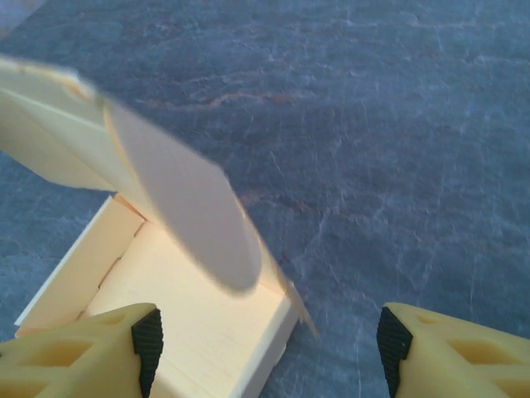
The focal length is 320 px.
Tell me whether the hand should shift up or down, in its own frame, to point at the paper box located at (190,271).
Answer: Down.
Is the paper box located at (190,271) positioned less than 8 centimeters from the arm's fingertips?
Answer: No.
